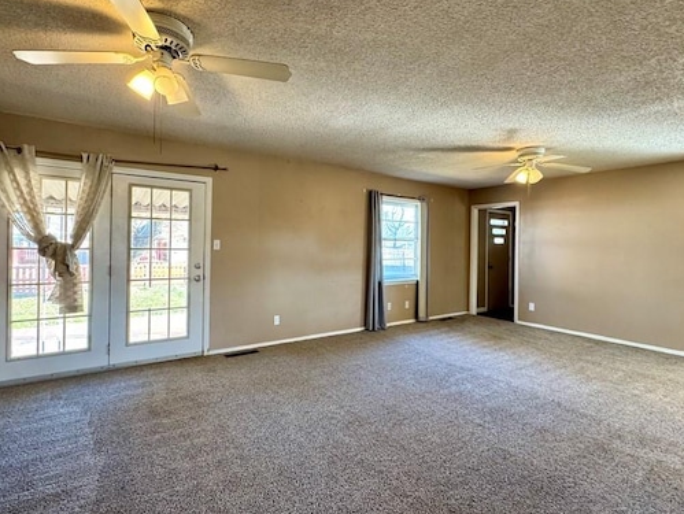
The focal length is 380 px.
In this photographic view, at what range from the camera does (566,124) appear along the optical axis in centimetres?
337

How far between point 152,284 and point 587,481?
4.09m

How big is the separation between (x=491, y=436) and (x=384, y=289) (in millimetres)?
3517

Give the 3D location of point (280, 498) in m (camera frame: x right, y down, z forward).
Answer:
(-0.32, 1.27, 2.05)

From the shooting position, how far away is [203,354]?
177 inches

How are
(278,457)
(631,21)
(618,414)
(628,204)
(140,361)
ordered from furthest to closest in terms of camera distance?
(628,204)
(140,361)
(618,414)
(278,457)
(631,21)

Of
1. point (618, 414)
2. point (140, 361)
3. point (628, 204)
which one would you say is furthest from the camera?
point (628, 204)

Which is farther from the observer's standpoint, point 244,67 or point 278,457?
point 278,457

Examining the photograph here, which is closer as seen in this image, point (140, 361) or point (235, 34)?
point (235, 34)

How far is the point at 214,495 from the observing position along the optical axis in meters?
2.07

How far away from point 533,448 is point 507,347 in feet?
8.54

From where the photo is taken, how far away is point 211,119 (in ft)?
11.5

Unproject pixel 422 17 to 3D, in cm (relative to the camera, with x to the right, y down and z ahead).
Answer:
(40, -119, 185)

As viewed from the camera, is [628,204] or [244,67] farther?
[628,204]

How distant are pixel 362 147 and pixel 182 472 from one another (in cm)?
350

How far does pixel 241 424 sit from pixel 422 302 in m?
4.32

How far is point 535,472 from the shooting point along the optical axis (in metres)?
2.27

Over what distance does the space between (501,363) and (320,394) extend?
7.11 feet

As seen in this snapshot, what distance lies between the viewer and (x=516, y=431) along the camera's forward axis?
2760mm

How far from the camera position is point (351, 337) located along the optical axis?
213 inches

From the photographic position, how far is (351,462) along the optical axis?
2.37 m

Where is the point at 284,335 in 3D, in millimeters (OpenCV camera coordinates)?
(-760, 1035, 5138)

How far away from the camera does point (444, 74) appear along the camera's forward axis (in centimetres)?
246
